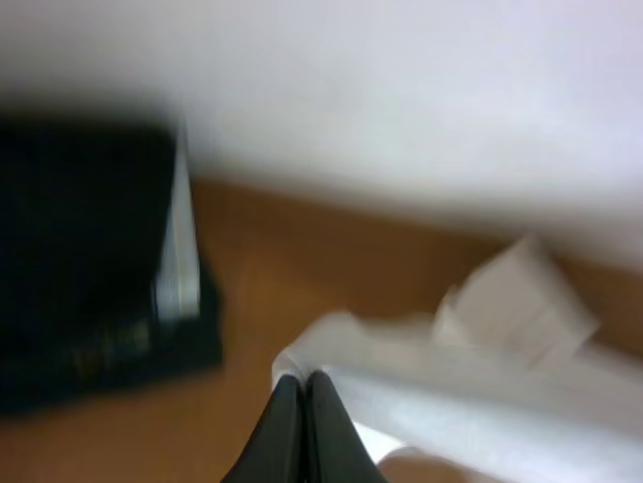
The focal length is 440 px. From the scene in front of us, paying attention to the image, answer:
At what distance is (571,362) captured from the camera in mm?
493

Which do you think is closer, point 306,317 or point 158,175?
point 158,175

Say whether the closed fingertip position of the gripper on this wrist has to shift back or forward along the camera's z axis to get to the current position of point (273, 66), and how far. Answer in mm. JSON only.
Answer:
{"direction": "forward", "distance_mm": 255}

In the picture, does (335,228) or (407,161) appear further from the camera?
(335,228)

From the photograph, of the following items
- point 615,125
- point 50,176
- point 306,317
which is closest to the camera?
point 615,125

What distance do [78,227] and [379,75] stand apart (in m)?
0.301

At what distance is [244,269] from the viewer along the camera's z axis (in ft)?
1.612

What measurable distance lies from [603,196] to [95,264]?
19.50 inches

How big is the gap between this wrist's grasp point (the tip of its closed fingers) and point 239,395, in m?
0.367

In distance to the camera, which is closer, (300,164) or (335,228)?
(300,164)

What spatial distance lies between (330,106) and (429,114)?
0.280ft

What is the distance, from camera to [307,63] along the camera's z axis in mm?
343

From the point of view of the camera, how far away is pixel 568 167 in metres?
0.408

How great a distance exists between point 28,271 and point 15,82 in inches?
7.29

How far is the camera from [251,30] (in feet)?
1.061

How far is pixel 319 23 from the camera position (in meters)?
0.312

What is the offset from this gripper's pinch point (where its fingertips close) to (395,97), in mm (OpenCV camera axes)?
(65, -153, 267)

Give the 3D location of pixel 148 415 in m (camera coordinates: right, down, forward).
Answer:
(-0.167, 0.167, 0.412)

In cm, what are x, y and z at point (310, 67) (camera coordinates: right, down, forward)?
(-0.9, -13.9, 34.7)

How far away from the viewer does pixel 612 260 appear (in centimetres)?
54.4

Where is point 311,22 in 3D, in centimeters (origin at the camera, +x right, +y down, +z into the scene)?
(-0.7, -15.7, 31.1)

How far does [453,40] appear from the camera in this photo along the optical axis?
310 mm

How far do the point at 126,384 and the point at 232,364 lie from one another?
0.101 m

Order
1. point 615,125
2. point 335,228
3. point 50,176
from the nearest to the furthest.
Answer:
1. point 615,125
2. point 50,176
3. point 335,228

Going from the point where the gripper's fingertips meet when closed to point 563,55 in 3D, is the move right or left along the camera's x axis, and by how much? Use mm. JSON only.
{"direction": "right", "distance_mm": 173}

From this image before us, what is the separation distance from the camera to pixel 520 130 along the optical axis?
1.231 feet

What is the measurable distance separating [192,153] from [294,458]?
0.447 metres
